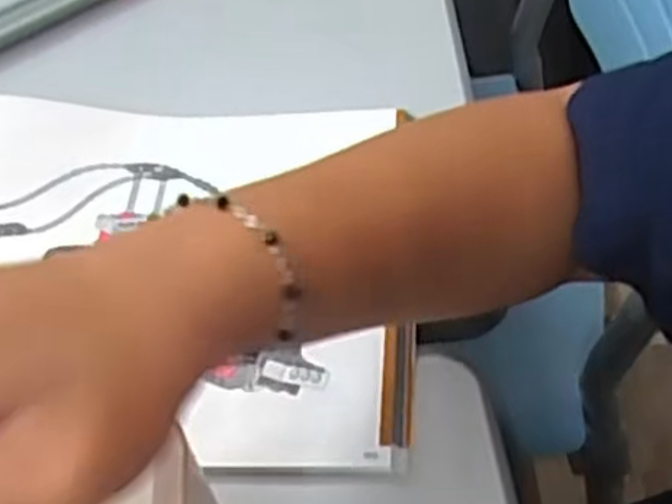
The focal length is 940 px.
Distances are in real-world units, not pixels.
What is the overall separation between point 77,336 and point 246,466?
16.6cm

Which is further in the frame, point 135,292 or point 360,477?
point 360,477

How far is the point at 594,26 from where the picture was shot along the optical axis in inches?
34.15

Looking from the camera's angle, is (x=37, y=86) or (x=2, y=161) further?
(x=37, y=86)

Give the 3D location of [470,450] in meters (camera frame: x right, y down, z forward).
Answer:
(0.050, 0.074, 0.345)

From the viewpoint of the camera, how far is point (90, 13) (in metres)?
0.555

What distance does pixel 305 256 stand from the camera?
24.6 cm

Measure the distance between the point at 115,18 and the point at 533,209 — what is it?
1.092 ft

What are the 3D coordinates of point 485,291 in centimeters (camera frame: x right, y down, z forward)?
(5.3, 1.4, 32.8)

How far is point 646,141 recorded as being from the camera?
32.4 cm

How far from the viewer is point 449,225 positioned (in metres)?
0.292

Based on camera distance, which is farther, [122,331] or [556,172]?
[556,172]

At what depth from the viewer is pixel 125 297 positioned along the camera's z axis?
0.206 metres

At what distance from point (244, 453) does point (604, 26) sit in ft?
2.164

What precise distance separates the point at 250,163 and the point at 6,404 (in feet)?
1.016

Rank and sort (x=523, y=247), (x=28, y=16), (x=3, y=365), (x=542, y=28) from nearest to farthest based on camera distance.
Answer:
(x=3, y=365) < (x=523, y=247) < (x=28, y=16) < (x=542, y=28)

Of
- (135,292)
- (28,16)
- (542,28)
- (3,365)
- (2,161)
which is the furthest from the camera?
(542,28)

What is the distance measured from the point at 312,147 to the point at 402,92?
0.150 meters

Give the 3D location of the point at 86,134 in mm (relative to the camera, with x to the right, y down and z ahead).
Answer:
(-123, -58, 474)

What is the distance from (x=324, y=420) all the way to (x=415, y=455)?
3.7 cm

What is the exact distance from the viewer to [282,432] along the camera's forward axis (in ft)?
1.150

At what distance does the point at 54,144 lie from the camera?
47.3 centimetres

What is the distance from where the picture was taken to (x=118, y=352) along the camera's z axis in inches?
7.72
